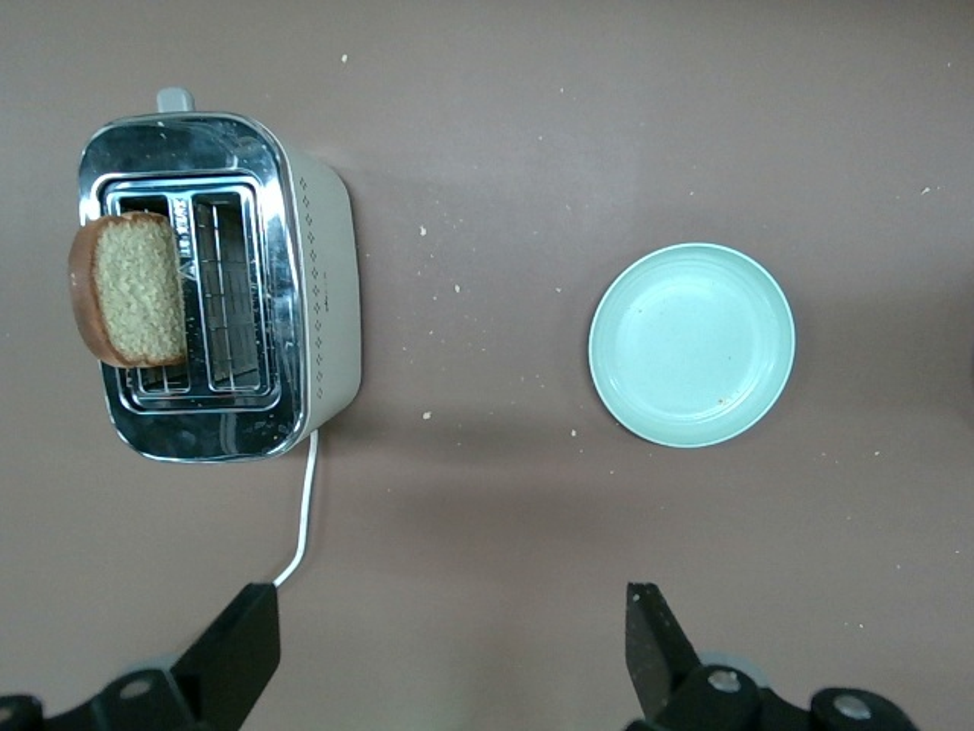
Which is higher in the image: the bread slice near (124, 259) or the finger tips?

The bread slice near (124, 259).

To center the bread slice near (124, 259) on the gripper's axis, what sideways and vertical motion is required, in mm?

232 millimeters left, then 116 millimeters up.

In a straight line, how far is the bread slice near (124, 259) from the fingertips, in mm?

347 millimeters.

